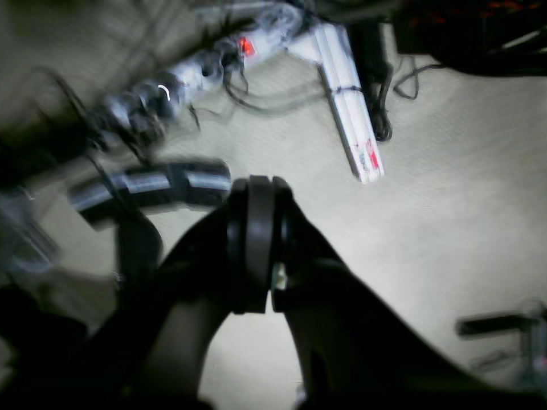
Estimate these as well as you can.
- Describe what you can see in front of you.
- You are looking down at a pale surface, with your dark gripper reaching in from the bottom of the view. Beyond it are a long white object, some thin dark cables and a blurry mix of black and white equipment with small touches of red. The image is dim and soft, so many of the items are hard to identify.
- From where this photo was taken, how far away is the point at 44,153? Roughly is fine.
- 603 mm.
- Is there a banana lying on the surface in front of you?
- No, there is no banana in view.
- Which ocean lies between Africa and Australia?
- The Indian Ocean
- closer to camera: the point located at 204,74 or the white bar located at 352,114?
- The point located at 204,74.
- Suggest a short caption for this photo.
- Dark gripper above a cluttered pale surface
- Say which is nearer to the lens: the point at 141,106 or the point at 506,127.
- The point at 141,106.
